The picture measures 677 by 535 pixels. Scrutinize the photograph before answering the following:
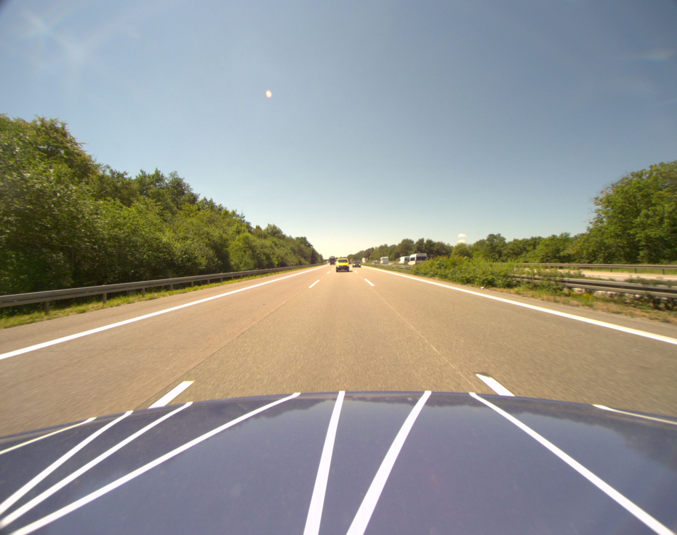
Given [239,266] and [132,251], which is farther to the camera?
[239,266]

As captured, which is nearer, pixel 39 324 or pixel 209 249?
pixel 39 324

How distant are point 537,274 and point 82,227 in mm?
23008

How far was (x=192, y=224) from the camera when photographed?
3072 centimetres

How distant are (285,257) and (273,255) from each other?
45.6ft

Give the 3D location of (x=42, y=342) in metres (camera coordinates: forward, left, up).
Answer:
(5.92, 6.74, -1.69)

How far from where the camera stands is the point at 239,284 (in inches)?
789

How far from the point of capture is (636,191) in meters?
28.1

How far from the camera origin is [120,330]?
711cm

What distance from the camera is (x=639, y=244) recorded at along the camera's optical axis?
1079 inches

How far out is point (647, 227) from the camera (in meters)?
26.7

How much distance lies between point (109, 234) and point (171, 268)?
4.75 meters

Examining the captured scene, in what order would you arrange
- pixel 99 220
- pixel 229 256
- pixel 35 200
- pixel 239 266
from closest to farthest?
pixel 35 200, pixel 99 220, pixel 229 256, pixel 239 266

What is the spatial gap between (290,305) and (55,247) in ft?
52.3

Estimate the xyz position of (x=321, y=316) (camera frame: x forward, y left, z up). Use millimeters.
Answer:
(7637, 493, -1472)

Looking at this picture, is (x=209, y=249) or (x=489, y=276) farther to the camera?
(x=209, y=249)

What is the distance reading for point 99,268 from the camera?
17.3 meters

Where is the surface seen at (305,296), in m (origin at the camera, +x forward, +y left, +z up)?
(12.16, 1.56, -1.37)

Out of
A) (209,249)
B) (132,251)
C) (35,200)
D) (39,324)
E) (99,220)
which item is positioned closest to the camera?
(39,324)

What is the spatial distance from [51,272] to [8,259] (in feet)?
5.64

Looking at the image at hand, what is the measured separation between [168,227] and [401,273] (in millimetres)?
26624

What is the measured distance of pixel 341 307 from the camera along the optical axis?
29.4ft

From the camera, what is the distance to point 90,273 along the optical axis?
56.2 feet
